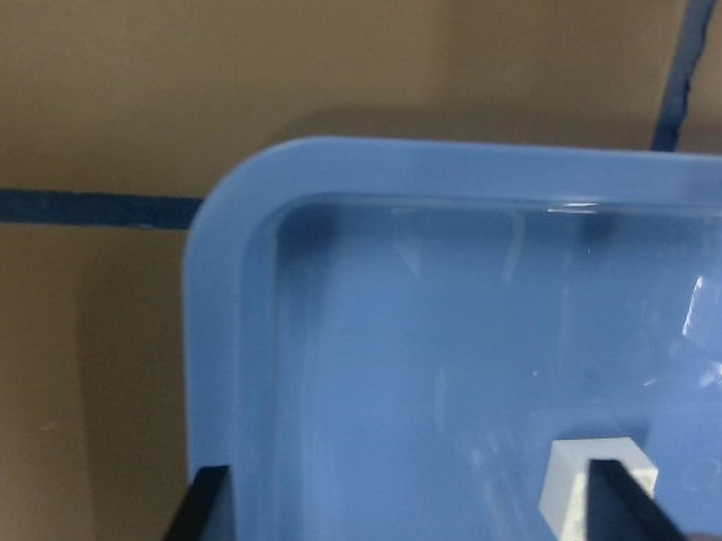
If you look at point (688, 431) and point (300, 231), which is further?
point (688, 431)

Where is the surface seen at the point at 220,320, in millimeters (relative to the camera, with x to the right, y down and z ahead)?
(-36, 13, 165)

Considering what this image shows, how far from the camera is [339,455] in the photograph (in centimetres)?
22.5

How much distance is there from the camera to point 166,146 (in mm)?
177

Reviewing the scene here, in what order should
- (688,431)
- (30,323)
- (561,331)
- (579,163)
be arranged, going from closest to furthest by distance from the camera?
(579,163), (30,323), (561,331), (688,431)

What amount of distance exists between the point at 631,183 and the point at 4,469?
212 mm

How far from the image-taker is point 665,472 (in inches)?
10.01

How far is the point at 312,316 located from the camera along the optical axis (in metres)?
0.203

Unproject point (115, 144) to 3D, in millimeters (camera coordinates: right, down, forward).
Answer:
(-68, -35, 175)

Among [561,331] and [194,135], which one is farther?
[561,331]

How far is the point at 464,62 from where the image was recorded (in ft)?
0.597

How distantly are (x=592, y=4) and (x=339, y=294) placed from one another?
114mm

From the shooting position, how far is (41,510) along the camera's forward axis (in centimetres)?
21.5

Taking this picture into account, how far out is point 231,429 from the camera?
7.01 inches

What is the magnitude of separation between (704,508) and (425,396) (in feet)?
0.458

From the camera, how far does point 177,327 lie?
0.198 metres

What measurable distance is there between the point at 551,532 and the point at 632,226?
0.129m

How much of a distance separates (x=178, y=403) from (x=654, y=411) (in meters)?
0.174

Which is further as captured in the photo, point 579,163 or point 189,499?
point 579,163

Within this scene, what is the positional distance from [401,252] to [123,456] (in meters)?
0.115

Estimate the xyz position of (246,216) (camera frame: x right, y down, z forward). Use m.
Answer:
(-0.028, -0.013, 0.156)

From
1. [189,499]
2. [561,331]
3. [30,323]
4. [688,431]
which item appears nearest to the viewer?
[189,499]

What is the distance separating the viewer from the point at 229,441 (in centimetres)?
17.9
